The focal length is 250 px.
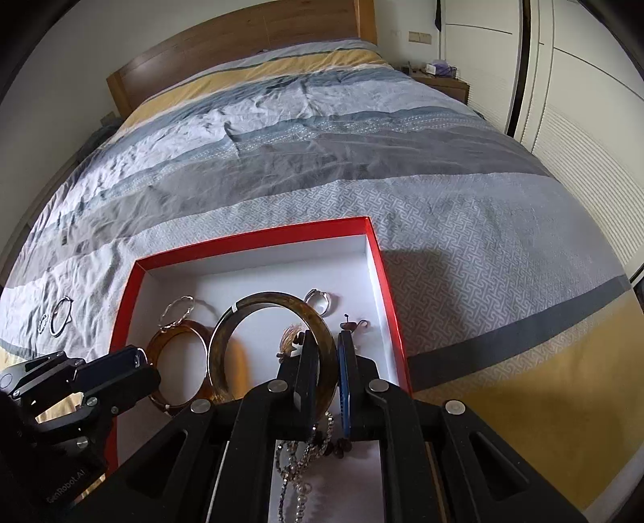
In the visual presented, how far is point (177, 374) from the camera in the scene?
15.2 cm

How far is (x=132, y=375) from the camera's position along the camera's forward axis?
9.4 centimetres

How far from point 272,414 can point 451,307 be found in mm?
138

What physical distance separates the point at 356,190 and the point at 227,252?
0.135m

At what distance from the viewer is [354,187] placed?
9.31 inches

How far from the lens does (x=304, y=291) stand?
7.09 inches

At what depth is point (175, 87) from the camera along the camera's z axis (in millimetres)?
860

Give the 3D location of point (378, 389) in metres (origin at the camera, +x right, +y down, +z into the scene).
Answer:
(0.017, 0.039, 0.077)

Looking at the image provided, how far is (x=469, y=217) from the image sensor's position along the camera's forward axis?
0.657 ft

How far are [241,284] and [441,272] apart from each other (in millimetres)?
155

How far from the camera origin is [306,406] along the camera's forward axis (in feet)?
0.238

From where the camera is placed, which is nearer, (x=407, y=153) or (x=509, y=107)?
(x=407, y=153)

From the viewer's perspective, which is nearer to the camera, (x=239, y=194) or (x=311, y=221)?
(x=311, y=221)

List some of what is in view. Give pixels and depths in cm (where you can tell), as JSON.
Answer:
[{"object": "striped bedspread", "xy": [462, 241], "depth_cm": 18.6}, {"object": "silver ring", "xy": [318, 299]}, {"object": "brown bangle", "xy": [239, 315]}]

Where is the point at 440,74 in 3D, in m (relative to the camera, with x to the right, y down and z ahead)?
(0.699, -1.241, 1.044)

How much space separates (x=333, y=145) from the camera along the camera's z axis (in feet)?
0.994

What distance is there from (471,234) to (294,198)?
171 mm

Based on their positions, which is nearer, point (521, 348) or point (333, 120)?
point (521, 348)
